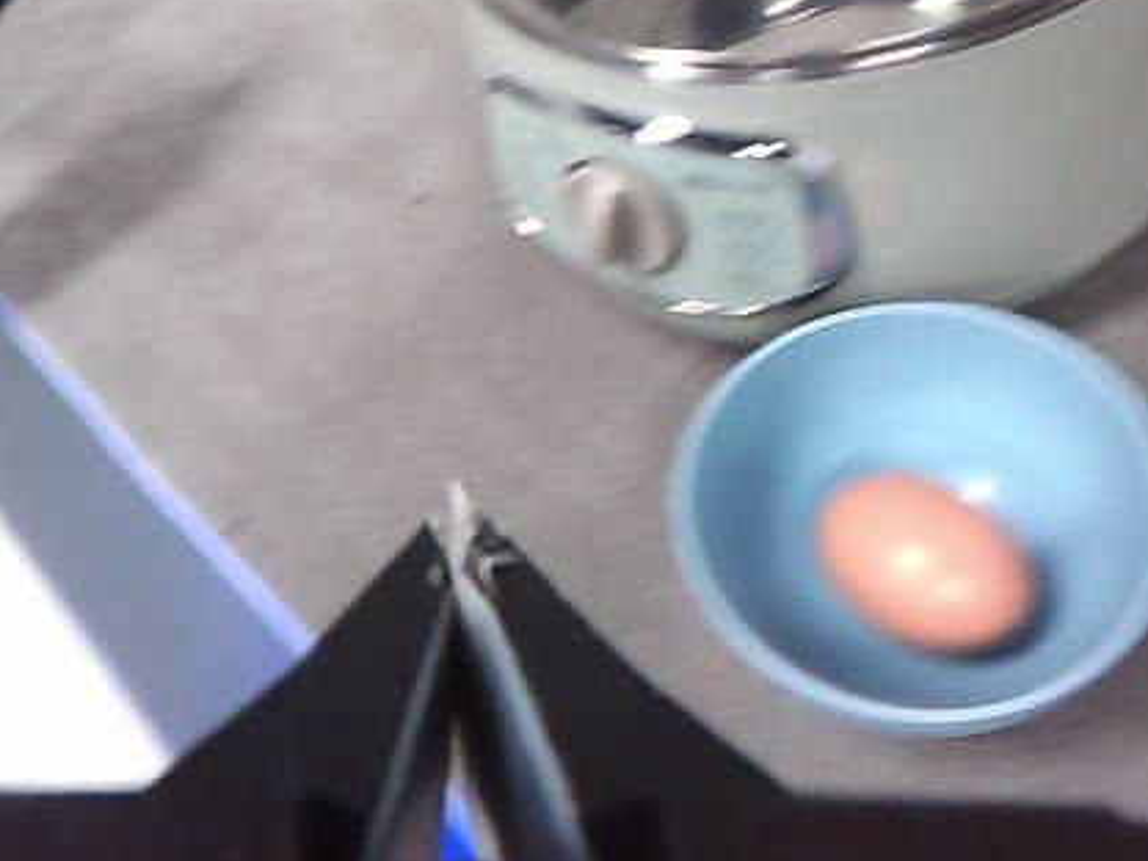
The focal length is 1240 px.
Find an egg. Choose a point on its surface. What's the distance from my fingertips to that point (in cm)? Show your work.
Where the fingertips would meet: pixel (460, 551), depth ≈ 13.4 cm
Egg: pixel (920, 561), depth ≈ 33.3 cm
Ahead = object depth − fingertip depth = 33.3 − 13.4 = 19.9 cm
Right of the fingertips ≈ 12.3 cm
Down from the fingertips ≈ 4.1 cm
Total distance = √(ahead² + right² + down²) = √(19.9² + 12.3² + 4.1²) = 23.8 cm
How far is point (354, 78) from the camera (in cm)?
58.3
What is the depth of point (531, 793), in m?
0.088
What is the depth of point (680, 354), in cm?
43.6
